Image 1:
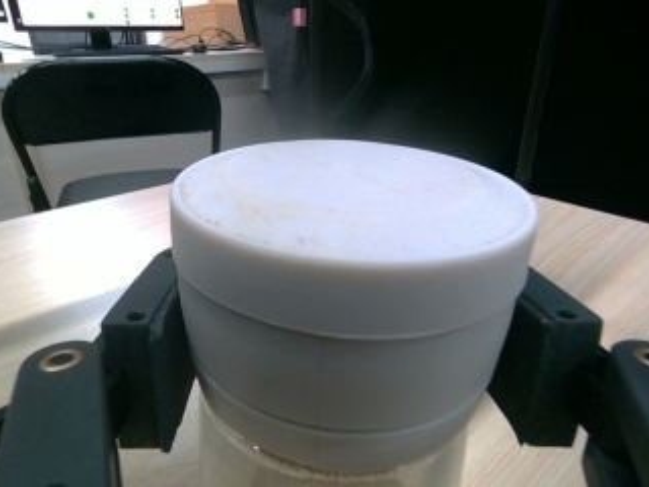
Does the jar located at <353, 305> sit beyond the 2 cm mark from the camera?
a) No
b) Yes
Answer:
b
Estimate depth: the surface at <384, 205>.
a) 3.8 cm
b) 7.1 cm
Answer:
b
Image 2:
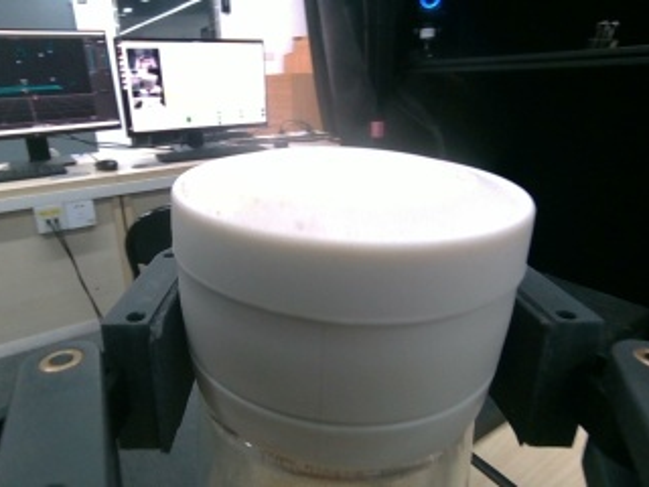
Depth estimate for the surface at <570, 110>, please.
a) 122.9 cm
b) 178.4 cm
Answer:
a
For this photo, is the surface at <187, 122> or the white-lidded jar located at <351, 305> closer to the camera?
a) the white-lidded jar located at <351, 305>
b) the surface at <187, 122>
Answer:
a
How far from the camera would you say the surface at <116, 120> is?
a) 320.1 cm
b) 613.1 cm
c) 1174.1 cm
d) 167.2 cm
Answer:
d
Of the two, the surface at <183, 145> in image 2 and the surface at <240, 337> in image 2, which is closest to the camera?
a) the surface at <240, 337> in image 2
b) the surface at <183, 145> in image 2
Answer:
a
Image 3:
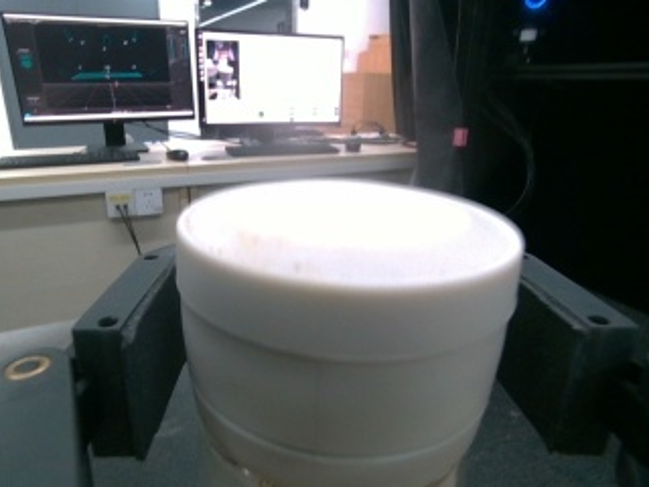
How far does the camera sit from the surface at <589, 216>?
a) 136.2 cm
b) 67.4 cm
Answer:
a
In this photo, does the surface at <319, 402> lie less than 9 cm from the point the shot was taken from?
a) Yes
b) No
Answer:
a
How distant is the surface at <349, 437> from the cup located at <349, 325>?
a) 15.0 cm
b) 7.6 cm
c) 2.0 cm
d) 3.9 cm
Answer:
c
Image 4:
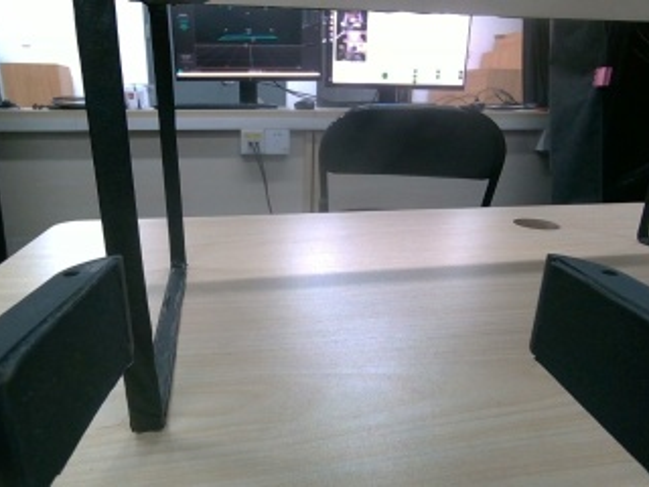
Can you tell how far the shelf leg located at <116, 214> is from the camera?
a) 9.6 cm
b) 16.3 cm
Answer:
b
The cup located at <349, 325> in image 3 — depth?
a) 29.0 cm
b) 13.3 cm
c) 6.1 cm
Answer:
c
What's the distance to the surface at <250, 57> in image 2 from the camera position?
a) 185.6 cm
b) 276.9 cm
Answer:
a
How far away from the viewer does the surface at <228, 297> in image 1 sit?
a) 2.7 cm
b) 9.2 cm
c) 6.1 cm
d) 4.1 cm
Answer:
c
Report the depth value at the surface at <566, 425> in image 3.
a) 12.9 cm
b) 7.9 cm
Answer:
b
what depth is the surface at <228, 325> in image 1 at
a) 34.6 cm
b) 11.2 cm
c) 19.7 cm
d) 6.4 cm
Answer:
d
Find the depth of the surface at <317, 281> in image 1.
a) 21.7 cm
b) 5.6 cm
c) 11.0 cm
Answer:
b
